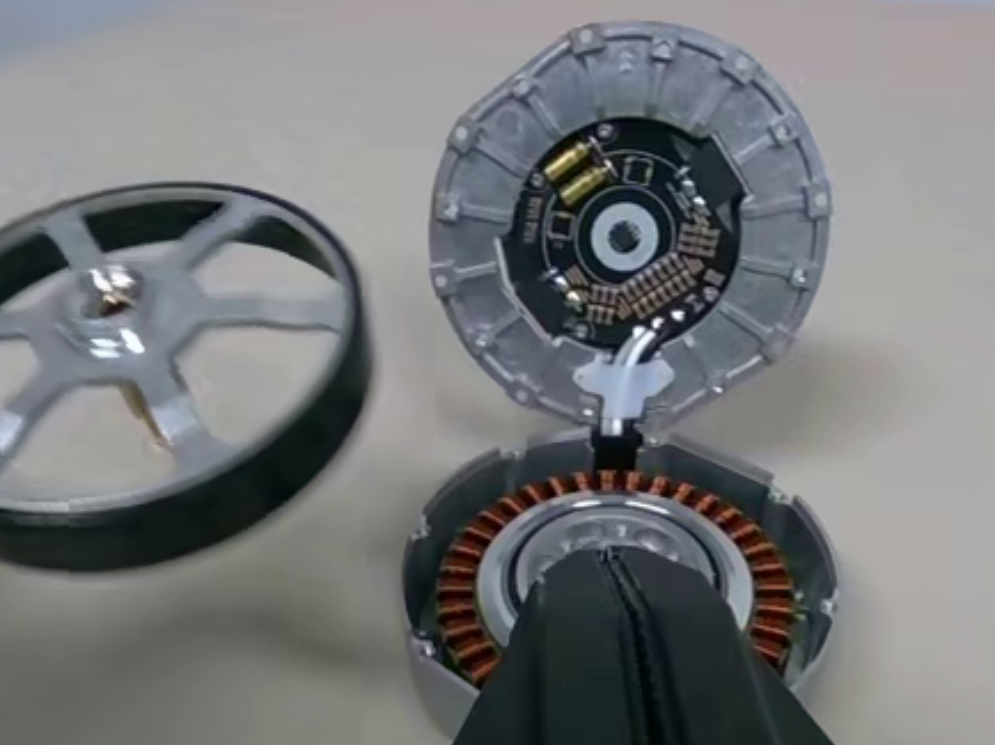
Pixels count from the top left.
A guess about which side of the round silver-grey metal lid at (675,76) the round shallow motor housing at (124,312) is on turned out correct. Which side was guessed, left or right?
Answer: Left
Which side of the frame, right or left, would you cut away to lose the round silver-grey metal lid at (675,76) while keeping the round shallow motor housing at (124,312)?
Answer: Right
